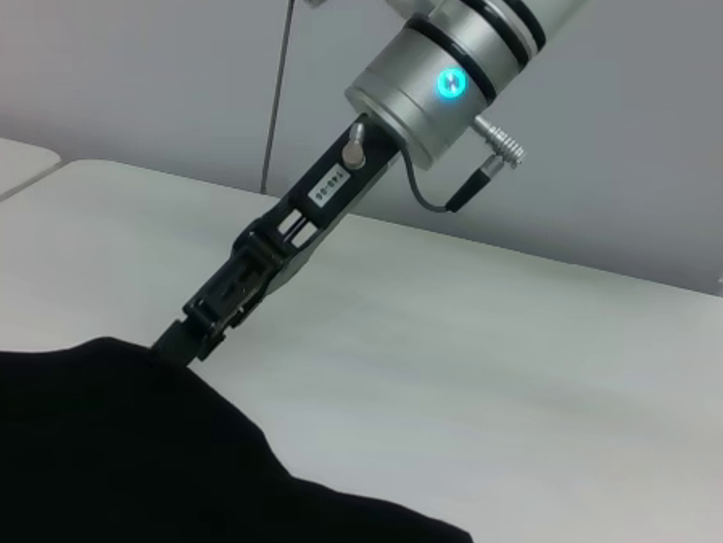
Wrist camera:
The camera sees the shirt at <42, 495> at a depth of 16 inches.
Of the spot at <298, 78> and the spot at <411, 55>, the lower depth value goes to the spot at <411, 55>.
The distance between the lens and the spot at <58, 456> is 17 inches.
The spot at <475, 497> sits 19 inches from the camera.
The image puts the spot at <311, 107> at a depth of 32 inches.
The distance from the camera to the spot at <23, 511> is 15 inches.
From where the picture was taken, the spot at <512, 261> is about 31 inches away.
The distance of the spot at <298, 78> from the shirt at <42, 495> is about 19 inches.
